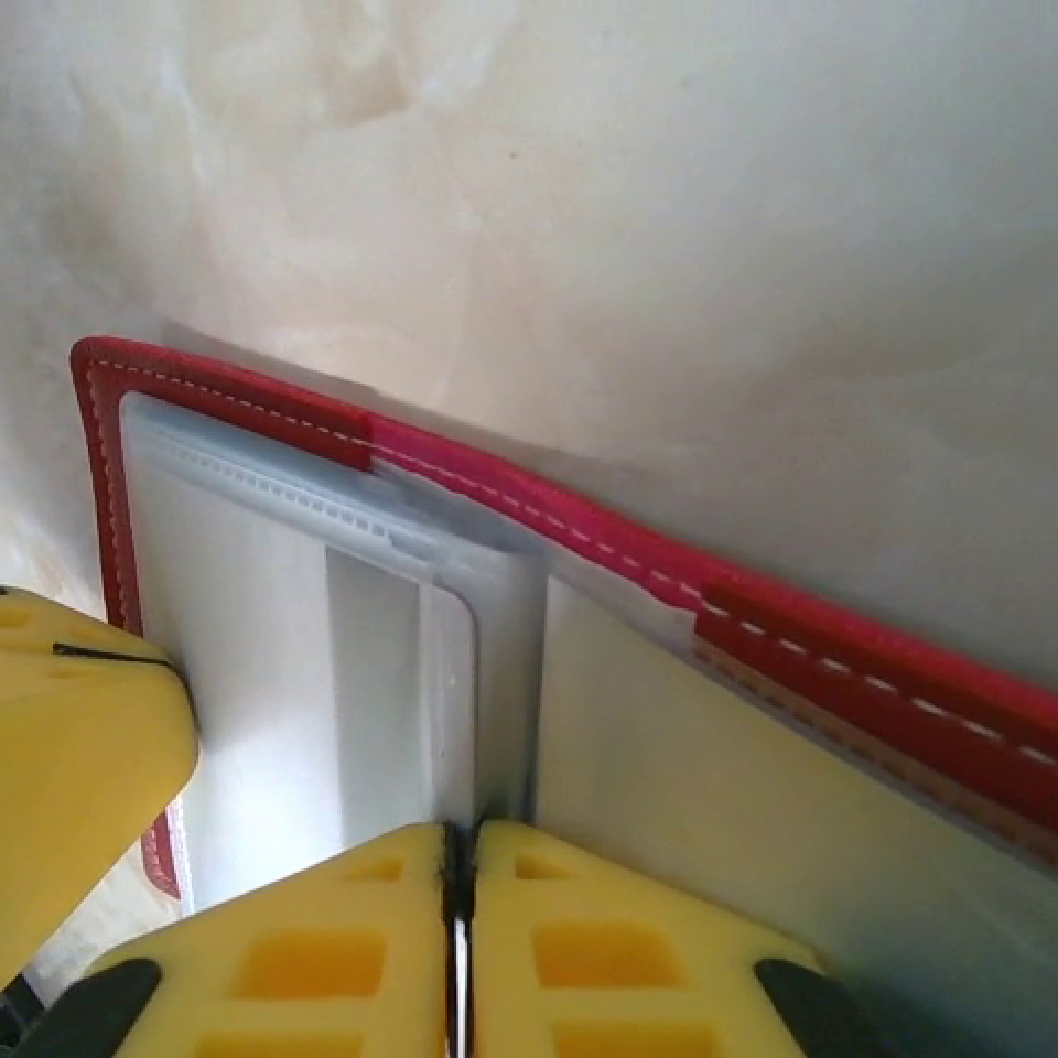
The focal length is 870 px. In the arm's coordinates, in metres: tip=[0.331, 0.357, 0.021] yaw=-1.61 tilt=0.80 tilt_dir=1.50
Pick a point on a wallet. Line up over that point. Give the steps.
Wallet: at (415, 633)
Where the gripper would land: (512, 828)
Gap right in the picture ~ -0.011 m
Gap up in the picture ~ 0.023 m
Picture right, in the arm's axes = (cos(yaw), sin(yaw)) = (cos(-1.61), sin(-1.61)) = (-0.039, -0.999)
Picture up, in the arm's axes = (-sin(yaw), cos(yaw)) = (0.999, -0.039)
Move = gap right * picture right + gap up * picture up = -0.011 * (-0.039, -0.999) + 0.023 * (0.999, -0.039) = (0.023, 0.010) m
Goal = tip + move = (0.331, 0.357) + (0.023, 0.010) = (0.354, 0.367) m
Length of the move = sqrt(0.023**2 + 0.010**2) = 0.025 m
Lined up to begin with (within 0.02 m)? 0.025 >= 0.02, so no
